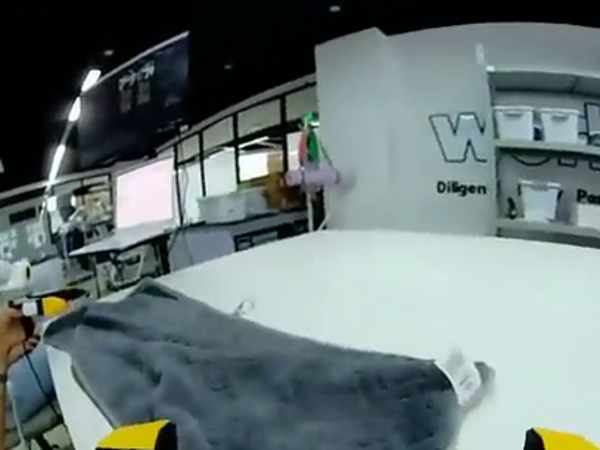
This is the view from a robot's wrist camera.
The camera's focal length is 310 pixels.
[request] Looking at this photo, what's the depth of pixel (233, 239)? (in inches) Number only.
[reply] 100.1
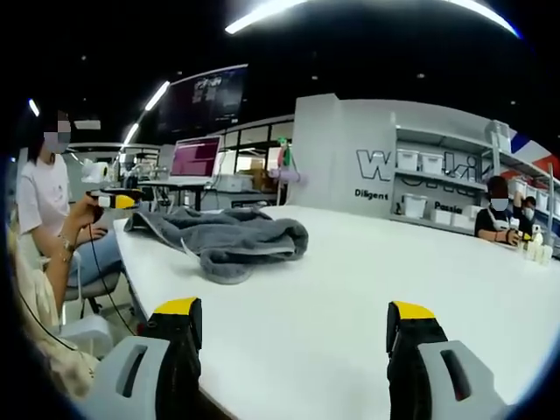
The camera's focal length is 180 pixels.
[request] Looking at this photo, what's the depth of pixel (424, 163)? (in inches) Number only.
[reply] 66.4
